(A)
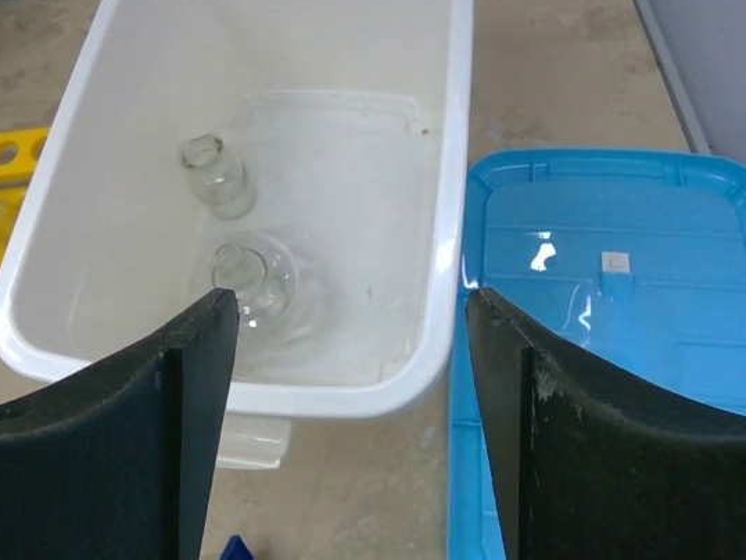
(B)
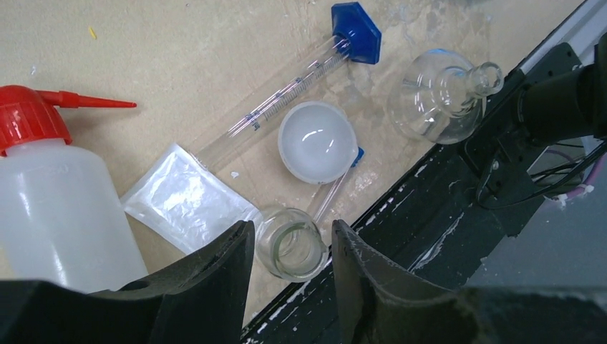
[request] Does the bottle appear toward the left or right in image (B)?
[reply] Right.
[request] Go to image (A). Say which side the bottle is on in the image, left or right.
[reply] Left.
